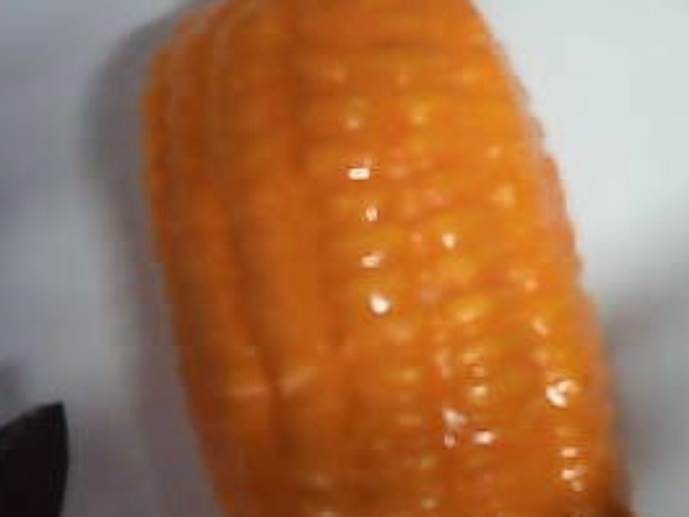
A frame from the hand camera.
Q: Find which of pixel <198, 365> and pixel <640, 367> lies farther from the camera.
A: Pixel <640, 367>
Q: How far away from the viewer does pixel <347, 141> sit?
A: 12 cm
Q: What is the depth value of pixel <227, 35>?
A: 13 cm
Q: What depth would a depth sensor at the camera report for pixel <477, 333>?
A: 12 cm
